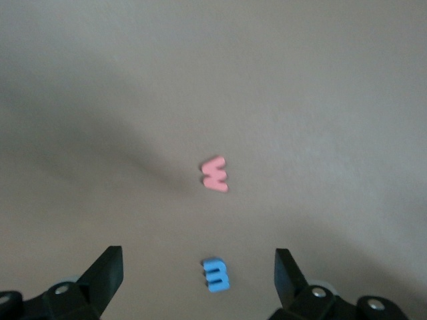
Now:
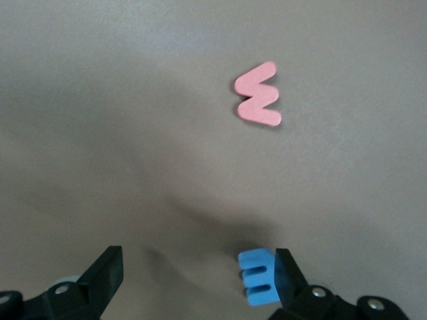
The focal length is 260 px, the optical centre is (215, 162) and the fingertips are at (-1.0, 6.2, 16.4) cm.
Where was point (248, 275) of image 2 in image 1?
[209, 274]
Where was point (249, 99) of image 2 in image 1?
[210, 177]
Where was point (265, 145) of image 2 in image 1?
[219, 200]
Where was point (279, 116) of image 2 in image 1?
[227, 186]
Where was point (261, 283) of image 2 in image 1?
[217, 278]
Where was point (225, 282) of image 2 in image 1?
[195, 278]
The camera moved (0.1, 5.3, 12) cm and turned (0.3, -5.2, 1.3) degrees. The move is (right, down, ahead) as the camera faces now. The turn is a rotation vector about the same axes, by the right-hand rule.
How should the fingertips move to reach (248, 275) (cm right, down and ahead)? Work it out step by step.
Match in image 1: (209, 274)
Lens distortion: small, but the parallax is too slight for a reliable depth
Estimated depth ≈ 16.5 cm
Right of the camera = (x - centre x) * depth / focal length = (248 - 215) * 16.5 / 260 = 2.1 cm
Down from the camera = (y - centre y) * depth / focal length = (275 - 162) * 16.5 / 260 = 7.2 cm
Offset = (right, down, depth) - fingertips = (2.1, 7.2, 16.5) - (-1.0, 6.2, 16.4) = (3.1, 1.0, 0.1) cm
Would closing now pinch that exact spot? maybe
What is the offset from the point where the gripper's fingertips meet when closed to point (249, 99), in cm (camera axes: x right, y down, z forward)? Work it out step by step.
Match in image 1: (210, 177)
Lens distortion: small
Corrected for the turn = (210, 177) rotated by (-0.3, 5.2, -1.3) degrees = (234, 178)
Disparity in y = 178 - 99 = 79 px
Pixels from centre = 178 - 162 = 16 px
Depth = (focal length * move down - pixels from centre * move ahead) / disparity = (260 * 5.3 - 16 * 12) / 79 = (1378 - 192) / 79 = 1186 / 79 = 15.0 cm
Right of the camera = (x - centre x) * depth / focal length = (249 - 215) * 15.0 / 260 = 2.0 cm
Down from the camera = (y - centre y) * depth / focal length = (99 - 162) * 15.0 / 260 = -3.6 cm
Offset = (right, down, depth) - fingertips = (2.0, -3.6, 15.0) - (-1.0, 6.2, 16.4) = (3.0, -9.8, -1.4) cm
Would closing now pinch that exact spot? no
